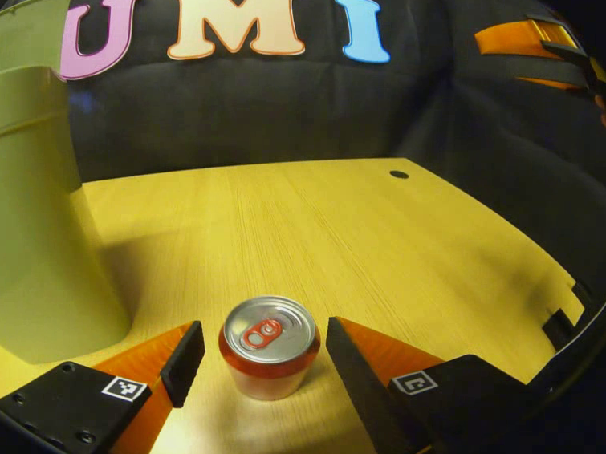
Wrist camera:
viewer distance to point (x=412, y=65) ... 59.0 centimetres
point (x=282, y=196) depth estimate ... 49.3 centimetres
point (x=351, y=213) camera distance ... 45.1 centimetres
